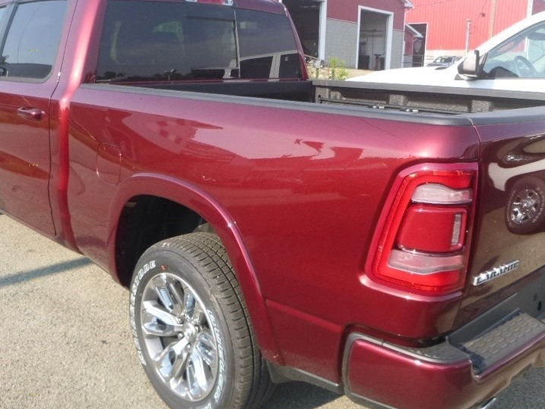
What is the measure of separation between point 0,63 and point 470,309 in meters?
3.35

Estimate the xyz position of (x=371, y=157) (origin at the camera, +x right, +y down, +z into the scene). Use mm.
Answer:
(296, -140, 1854)

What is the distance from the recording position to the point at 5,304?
150 inches

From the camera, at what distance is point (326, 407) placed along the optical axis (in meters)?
2.85

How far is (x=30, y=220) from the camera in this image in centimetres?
377

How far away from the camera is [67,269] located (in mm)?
4391

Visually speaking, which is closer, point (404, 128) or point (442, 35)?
point (404, 128)

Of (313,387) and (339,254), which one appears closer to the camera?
(339,254)

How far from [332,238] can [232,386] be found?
32.8 inches

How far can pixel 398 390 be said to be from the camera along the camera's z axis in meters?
1.89

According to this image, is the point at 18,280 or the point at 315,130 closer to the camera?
the point at 315,130

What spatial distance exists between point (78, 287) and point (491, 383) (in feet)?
9.58

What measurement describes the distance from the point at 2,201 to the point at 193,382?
83.2 inches

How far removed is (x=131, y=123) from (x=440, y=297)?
1.56 meters

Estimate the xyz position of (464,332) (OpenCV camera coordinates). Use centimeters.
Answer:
(62, 41, 200)

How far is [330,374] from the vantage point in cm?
209

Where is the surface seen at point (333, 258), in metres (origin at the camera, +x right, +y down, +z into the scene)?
(0.19, 0.17, 1.96)

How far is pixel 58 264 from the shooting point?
4483 millimetres

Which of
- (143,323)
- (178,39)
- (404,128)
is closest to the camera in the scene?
(404,128)

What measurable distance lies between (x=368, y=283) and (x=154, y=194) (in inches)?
44.4

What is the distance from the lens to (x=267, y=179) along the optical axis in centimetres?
213

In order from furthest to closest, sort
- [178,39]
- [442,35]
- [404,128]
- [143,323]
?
[442,35]
[178,39]
[143,323]
[404,128]

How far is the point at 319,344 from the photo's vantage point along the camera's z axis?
2.08m
